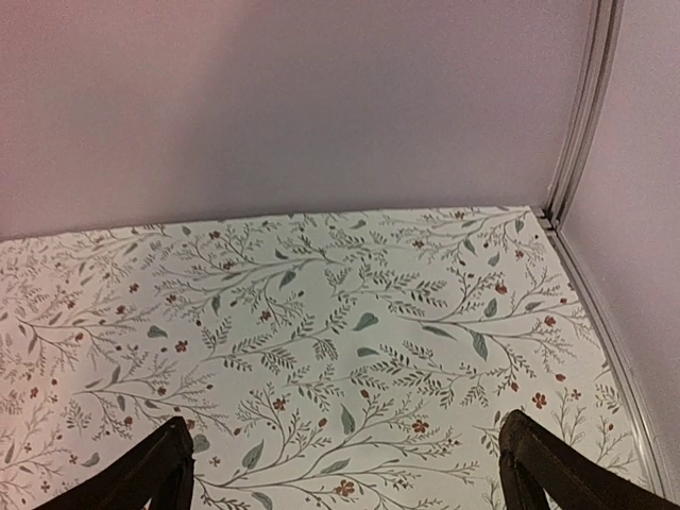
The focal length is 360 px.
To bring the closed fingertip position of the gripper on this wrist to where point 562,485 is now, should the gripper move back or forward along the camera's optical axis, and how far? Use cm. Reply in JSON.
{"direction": "back", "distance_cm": 3.5}

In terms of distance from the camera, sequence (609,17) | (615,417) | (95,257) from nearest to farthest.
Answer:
(615,417), (609,17), (95,257)

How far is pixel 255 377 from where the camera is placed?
35.7 centimetres

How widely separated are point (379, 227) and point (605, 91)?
387 mm

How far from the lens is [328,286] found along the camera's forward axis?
440mm

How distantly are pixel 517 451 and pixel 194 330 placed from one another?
39.3 cm

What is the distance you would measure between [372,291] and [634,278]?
34.1cm

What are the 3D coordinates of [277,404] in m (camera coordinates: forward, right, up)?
(0.335, -0.063, -0.149)

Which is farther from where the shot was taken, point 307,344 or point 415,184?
point 415,184

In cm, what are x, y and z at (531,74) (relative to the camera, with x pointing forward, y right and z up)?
(39.7, 25.3, 23.7)

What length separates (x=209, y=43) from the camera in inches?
14.67

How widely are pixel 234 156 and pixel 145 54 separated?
0.194m

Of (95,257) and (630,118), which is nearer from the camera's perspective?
(630,118)

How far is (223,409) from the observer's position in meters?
0.331

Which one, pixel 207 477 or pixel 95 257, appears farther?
pixel 95 257

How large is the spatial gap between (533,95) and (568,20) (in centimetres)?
12.0

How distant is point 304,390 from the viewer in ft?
1.130

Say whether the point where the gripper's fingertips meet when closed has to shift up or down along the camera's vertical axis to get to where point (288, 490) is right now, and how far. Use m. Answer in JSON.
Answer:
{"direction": "down", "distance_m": 0.157}

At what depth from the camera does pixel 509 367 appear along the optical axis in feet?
1.121

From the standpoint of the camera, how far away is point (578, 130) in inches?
17.02

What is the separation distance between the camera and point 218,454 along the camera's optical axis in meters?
0.297

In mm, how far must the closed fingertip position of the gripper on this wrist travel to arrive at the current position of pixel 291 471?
245

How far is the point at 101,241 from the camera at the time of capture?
0.539 m

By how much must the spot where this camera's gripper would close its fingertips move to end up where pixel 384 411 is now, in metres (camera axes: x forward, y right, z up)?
(0.229, 0.039, -0.098)

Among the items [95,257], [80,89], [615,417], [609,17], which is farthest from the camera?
[95,257]

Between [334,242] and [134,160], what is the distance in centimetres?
33.3

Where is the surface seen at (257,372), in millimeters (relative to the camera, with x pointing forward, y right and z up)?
(361, -88, -125)
